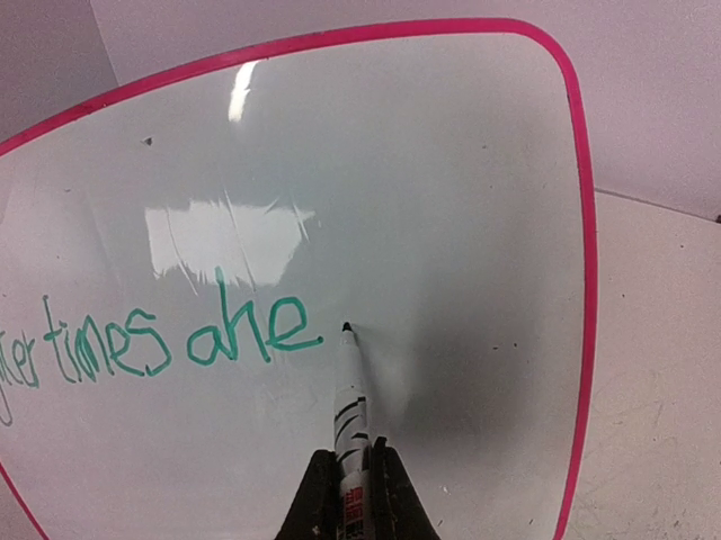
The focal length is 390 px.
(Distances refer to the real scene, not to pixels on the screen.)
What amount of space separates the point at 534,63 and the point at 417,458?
16.1 centimetres

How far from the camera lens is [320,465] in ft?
0.269

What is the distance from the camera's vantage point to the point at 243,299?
13.4 cm

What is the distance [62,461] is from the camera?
0.154 metres

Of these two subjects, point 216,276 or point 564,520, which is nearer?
point 216,276

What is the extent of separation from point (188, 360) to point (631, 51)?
0.525 meters

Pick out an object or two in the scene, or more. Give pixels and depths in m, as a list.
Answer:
- white marker (354,408): 0.102 m

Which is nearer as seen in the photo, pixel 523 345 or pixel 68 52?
pixel 523 345

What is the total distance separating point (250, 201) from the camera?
12.7cm

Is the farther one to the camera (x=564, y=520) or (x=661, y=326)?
(x=661, y=326)

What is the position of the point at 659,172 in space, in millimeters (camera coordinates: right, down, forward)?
(423, -138, 408)

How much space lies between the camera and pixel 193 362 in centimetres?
14.0

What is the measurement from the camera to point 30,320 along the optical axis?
0.447 ft

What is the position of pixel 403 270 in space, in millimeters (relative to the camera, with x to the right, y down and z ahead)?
(17, -1, 132)

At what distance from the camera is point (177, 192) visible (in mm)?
126

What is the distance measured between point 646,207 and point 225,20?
672 millimetres

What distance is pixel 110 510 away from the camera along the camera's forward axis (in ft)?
0.525

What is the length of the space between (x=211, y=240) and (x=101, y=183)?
5.1cm
